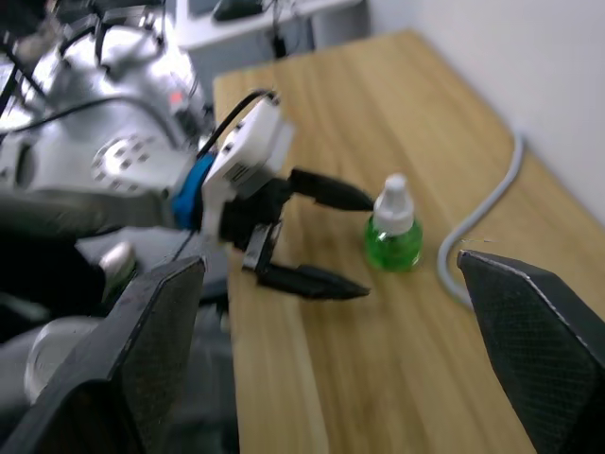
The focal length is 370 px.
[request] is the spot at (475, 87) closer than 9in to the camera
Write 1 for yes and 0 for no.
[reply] 0
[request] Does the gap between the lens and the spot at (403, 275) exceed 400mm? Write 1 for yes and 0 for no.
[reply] 0
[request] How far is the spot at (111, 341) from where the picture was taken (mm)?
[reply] 64mm
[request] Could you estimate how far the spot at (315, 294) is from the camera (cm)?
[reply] 26.2cm
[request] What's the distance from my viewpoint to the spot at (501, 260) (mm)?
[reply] 90mm
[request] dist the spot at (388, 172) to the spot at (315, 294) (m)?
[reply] 0.181m
